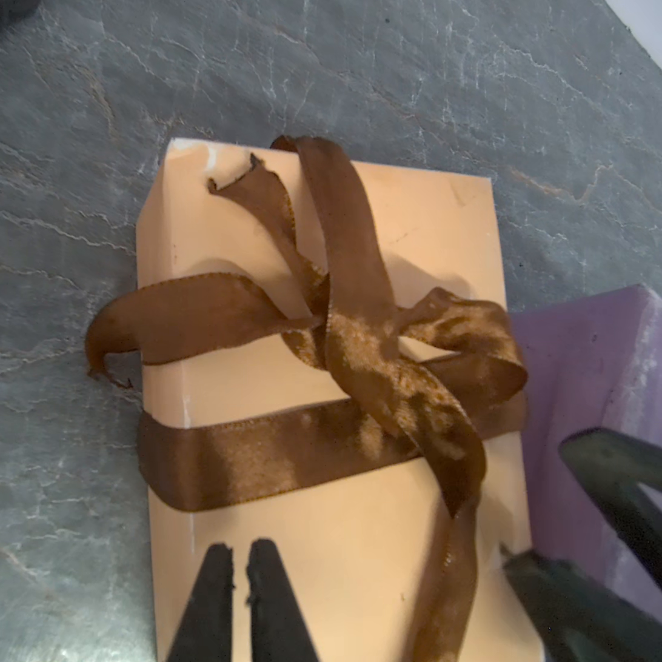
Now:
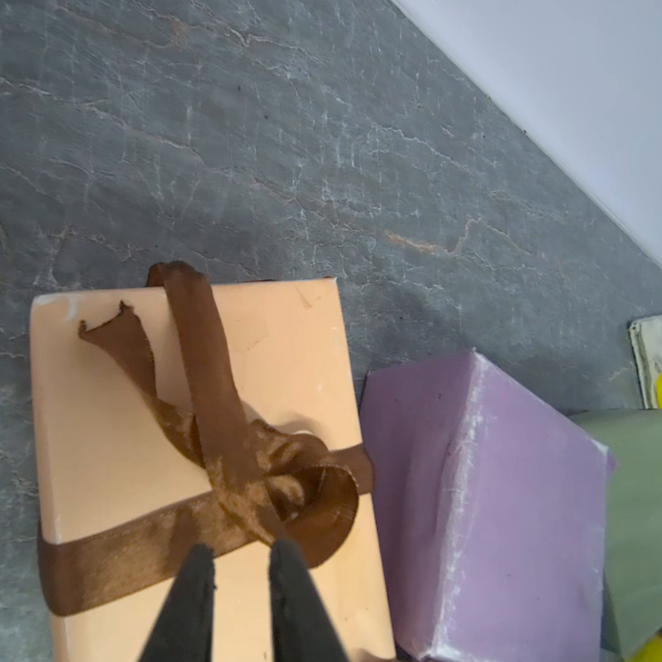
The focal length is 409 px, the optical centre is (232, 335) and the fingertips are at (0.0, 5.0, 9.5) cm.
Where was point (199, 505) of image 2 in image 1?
[340, 408]
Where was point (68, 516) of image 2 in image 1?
[196, 398]
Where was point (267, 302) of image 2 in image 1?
[415, 191]
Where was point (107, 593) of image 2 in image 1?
[240, 491]
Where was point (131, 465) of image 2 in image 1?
[262, 355]
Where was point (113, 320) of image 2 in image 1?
[246, 176]
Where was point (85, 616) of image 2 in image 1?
[211, 516]
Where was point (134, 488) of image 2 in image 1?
[267, 381]
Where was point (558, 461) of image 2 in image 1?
out of view
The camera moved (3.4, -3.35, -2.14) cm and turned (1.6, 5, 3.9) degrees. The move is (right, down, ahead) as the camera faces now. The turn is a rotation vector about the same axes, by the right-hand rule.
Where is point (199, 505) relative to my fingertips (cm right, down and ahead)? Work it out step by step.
Match in image 1: (340, 408)
Lens distortion: small
With the camera's turn undone = (340, 408) rotated by (-1.6, -5, -3.9) degrees = (308, 412)
Shift in x = 308 - 199 = 109 px
Pixels from centre = 308 - 232 = 76 px
Depth = (focal length * move right - pixels from centre * move ahead) / shift = (409 * 3.4 - 76 * (-2.14)) / 109 = (1390.6 - (-162.64)) / 109 = 1553.24 / 109 = 14.2 cm
Right of the camera: about -1.1 cm
Down from the camera: about 5.5 cm
From the fingertips = (right, down, depth) - fingertips = (-1.1, 5.5, 14.2) - (0.0, 5.0, 9.5) = (-1.1, 0.5, 4.7) cm
Between the fingers? no
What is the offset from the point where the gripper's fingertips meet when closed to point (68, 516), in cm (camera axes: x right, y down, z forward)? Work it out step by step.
Match in image 1: (196, 398)
Lens distortion: small
With the camera's turn undone = (196, 398) rotated by (-1.6, -5, -3.9) degrees = (164, 414)
Shift in y = 414 - 516 = -102 px
Pixels from centre = 414 - 335 = 79 px
Depth = (focal length * move down - pixels from centre * move ahead) / shift = (409 * (-3.35) - 79 * (-2.14)) / (-102) = (-1370.15 - (-169.06)) / (-102) = -1201.09 / (-102) = 11.8 cm
Right of the camera: about -4.7 cm
Down from the camera: about 4.9 cm
From the fingertips = (right, down, depth) - fingertips = (-4.7, 4.9, 11.8) - (0.0, 5.0, 9.5) = (-4.7, -0.1, 2.3) cm
Between the fingers? no
